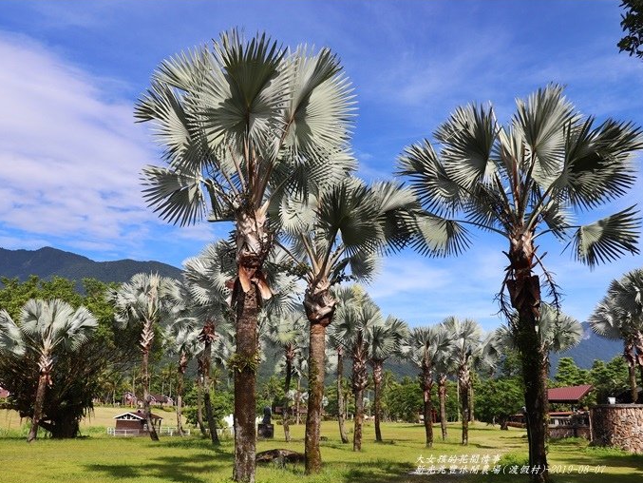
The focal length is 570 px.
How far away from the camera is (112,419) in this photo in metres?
72.4

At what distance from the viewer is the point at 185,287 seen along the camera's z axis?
118 ft

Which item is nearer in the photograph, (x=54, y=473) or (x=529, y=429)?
(x=529, y=429)

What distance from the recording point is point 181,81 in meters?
13.7

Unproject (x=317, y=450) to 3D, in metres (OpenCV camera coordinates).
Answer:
(-0.11, 6.00, 16.27)

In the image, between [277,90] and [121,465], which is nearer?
[277,90]

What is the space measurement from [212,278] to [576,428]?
2546cm

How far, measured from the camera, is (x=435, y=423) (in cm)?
7038

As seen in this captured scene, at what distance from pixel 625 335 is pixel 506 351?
2112 cm

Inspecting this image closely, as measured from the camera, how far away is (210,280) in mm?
26750

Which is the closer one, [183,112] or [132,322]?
[183,112]

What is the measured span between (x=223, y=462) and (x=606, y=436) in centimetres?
1788

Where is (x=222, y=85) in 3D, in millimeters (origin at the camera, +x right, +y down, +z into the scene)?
(-2070, -3273, 11860)

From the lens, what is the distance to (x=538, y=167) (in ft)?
47.8

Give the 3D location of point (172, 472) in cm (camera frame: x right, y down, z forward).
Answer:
(-468, 722, 1766)

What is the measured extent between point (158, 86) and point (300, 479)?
1081 cm

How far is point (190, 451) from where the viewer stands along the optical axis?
86.0 feet

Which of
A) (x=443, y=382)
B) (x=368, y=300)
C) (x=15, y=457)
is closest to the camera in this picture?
(x=15, y=457)

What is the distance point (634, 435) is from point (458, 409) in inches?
1927

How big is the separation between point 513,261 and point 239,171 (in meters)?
6.75

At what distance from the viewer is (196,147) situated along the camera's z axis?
13.5 meters

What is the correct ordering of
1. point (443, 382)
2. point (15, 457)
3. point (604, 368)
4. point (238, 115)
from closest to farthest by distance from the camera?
point (238, 115) < point (15, 457) < point (443, 382) < point (604, 368)

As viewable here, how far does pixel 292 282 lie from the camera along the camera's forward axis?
2492cm
